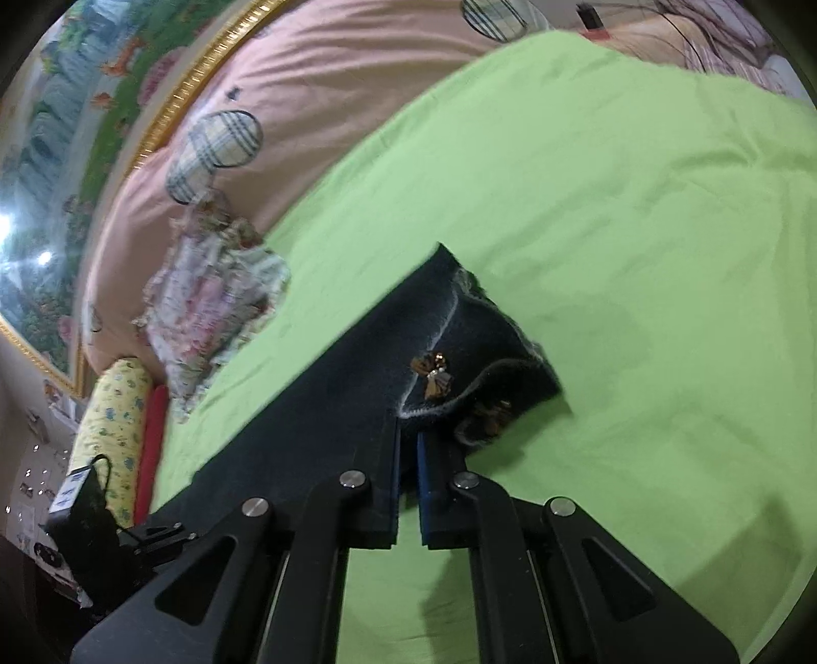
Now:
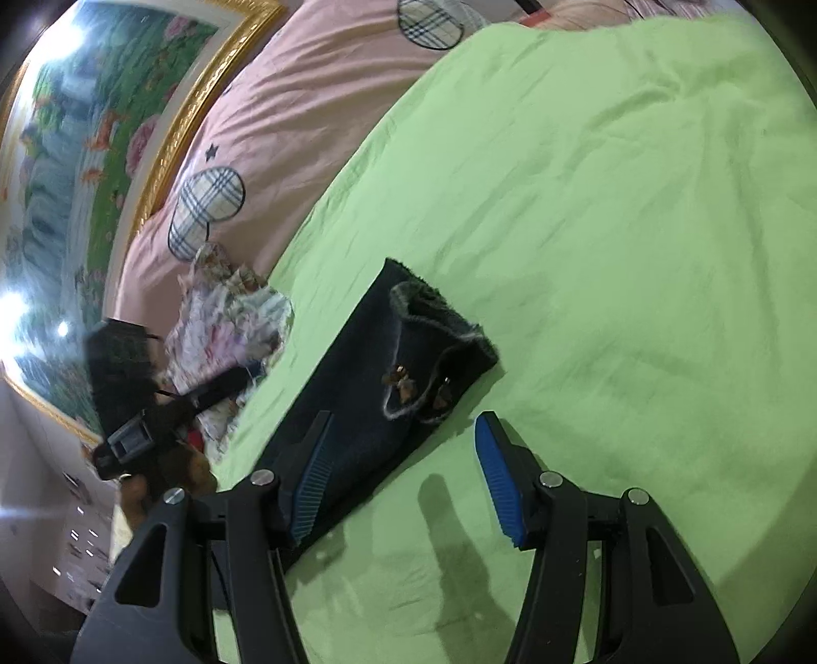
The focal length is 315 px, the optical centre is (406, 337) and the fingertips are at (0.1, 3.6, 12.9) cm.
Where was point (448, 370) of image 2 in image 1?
[501, 389]
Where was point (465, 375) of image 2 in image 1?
[519, 398]
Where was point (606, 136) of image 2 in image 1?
[688, 181]
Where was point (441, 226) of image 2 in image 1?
[492, 222]
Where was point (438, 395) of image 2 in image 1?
[492, 417]
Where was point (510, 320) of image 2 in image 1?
[577, 348]
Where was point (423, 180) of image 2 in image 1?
[468, 167]
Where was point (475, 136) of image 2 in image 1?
[534, 136]
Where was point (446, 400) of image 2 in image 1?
[498, 424]
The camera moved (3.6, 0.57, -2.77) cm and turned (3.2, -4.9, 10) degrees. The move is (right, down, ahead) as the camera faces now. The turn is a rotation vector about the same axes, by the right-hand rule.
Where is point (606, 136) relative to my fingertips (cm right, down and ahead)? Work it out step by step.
In image 1: (688, 181)
Lens distortion: too large to triangulate
Estimated depth ≈ 12.5 cm
Right of the camera ≈ 11.4 cm
Down from the camera ≈ -11.5 cm
Offset = (right, down, depth) - fingertips = (11.4, -11.5, 12.5) - (0.1, 3.6, 12.9) = (11.3, -15.1, -0.4) cm
Between the fingers? no
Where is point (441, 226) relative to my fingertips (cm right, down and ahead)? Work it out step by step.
In image 1: (492, 222)
Lens distortion: small
Without the rotation = (492, 222) rotated by (-3.2, 4.9, -10) degrees = (499, 223)
Disparity in x = 499 - 441 = 58 px
Pixels from centre = 499 - 406 = 93 px
Depth = (focal length × move right - pixels from centre × move ahead) / disparity = (315 × 3.6 - 93 × (-2.77)) / 58 = (1134 - (-257.61)) / 58 = 1391.61 / 58 = 24.0 cm
Right of the camera ≈ 2.8 cm
Down from the camera ≈ -8.9 cm
Offset = (right, down, depth) - fingertips = (2.8, -8.9, 24.0) - (0.1, 3.6, 12.9) = (2.7, -12.5, 11.1) cm
Between the fingers? no
